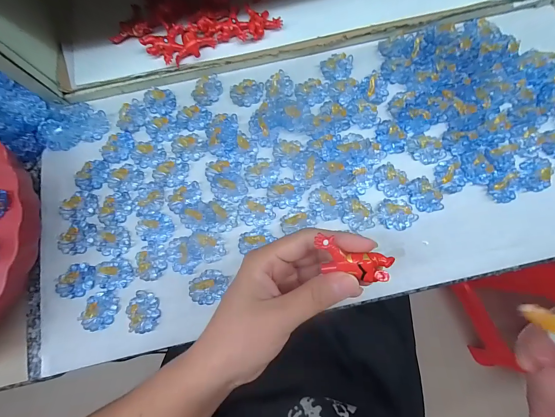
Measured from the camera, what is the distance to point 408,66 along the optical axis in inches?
11.66

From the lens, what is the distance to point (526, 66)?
281 mm

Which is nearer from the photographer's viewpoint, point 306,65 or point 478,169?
point 478,169

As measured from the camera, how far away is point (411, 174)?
0.900ft

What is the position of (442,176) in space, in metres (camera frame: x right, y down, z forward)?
(0.169, -0.033, 0.273)

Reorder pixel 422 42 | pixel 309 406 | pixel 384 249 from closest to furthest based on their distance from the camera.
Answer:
pixel 309 406
pixel 384 249
pixel 422 42

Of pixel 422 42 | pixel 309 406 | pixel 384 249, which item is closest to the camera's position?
pixel 309 406

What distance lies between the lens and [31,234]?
0.244 m

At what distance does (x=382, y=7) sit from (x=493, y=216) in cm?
29.3

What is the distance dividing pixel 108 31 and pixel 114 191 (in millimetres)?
201

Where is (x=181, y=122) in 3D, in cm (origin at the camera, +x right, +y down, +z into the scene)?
(-10.6, -9.5, 29.3)

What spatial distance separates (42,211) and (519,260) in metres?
0.475

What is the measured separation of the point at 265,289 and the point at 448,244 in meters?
0.204

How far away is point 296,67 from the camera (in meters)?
0.300

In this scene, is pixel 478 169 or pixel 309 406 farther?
pixel 478 169

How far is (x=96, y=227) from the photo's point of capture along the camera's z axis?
275mm

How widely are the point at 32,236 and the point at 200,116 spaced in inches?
7.75

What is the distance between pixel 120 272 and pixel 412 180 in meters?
0.309

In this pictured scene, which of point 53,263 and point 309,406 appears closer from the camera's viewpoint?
point 309,406

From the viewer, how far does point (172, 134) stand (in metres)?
0.292

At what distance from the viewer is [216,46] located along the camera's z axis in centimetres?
29.2

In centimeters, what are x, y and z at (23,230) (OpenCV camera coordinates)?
(-21.9, 1.9, 22.9)

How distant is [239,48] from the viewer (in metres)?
0.291
